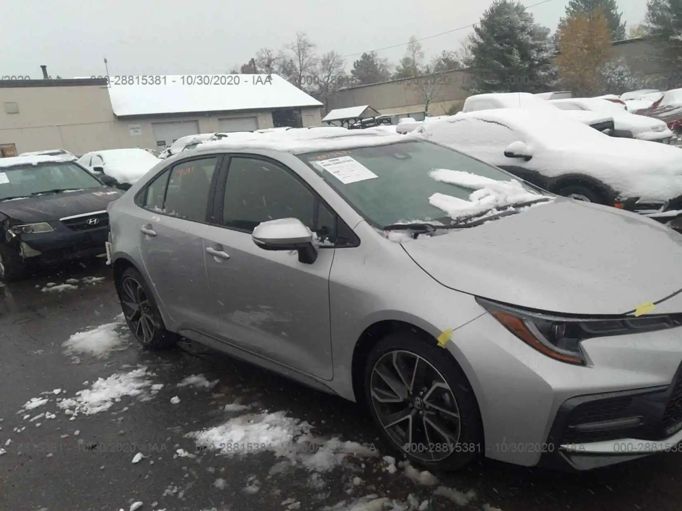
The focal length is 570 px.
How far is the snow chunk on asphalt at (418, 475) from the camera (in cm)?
277.1
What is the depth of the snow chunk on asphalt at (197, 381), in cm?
406.2
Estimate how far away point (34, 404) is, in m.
3.984
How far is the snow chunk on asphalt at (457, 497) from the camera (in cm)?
263.9
